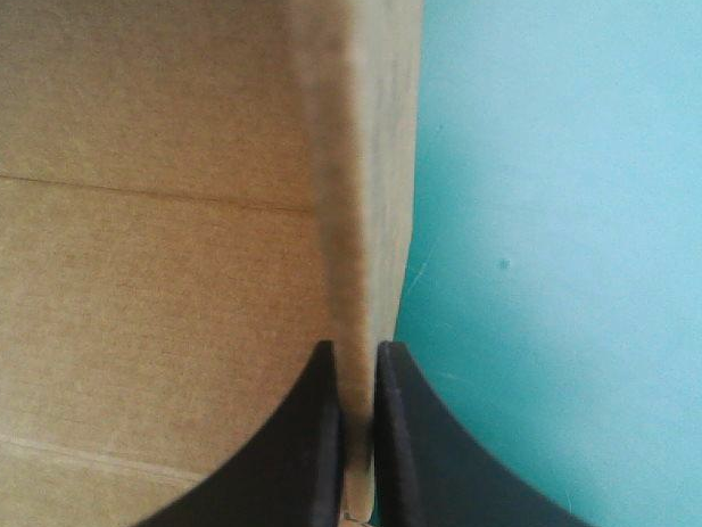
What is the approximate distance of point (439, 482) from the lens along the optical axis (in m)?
0.07

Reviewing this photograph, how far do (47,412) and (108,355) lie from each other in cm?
2.2

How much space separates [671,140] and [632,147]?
15 mm

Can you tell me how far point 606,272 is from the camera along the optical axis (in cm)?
23.2

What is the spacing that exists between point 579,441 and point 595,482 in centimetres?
1.6

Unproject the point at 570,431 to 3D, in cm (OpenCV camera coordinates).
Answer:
(8.9, 6.8, 23.3)

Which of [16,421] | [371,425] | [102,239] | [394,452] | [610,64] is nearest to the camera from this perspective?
[394,452]

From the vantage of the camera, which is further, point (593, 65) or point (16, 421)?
point (593, 65)

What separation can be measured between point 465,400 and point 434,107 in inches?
5.10

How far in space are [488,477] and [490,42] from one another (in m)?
0.22

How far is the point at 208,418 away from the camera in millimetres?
166

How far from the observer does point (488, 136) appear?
246 millimetres

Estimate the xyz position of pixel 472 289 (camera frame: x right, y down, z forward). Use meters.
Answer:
(0.053, 0.011, 0.244)

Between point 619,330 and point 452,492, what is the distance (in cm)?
18.8

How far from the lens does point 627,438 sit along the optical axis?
228 millimetres

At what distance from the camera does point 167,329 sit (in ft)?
0.59

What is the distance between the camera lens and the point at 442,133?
0.25 meters

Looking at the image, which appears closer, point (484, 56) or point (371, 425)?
point (371, 425)

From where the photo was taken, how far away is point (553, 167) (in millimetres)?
239

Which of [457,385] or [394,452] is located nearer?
[394,452]

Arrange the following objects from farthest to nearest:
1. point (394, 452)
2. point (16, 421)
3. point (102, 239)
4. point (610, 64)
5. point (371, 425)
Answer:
point (610, 64) > point (102, 239) > point (16, 421) > point (371, 425) > point (394, 452)

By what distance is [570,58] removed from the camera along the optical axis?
0.24m

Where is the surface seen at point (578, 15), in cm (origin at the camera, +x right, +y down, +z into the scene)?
(9.9, -10.8, 24.1)
